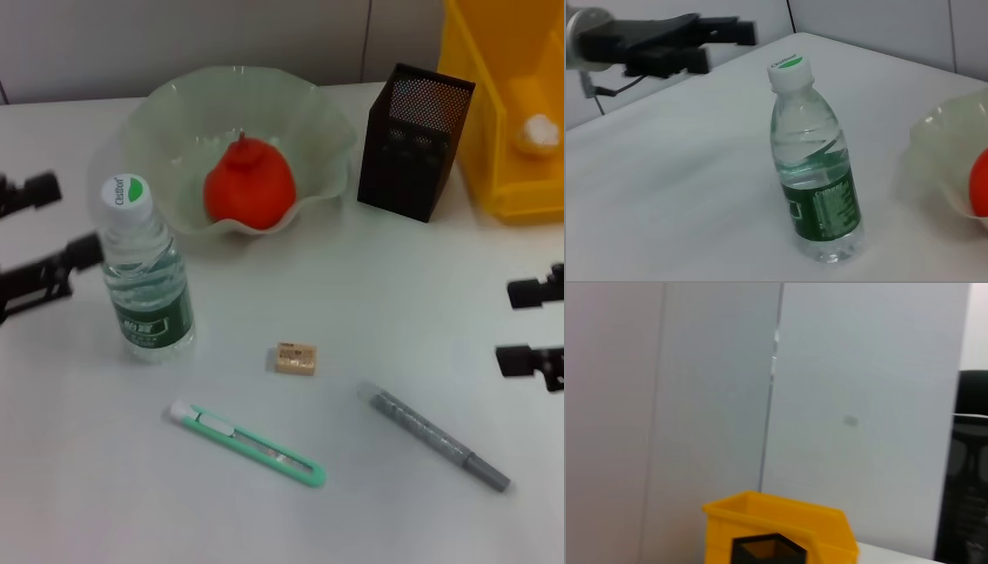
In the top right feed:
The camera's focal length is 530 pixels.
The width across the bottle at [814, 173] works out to 6 cm.
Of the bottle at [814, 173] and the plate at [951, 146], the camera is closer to the bottle.
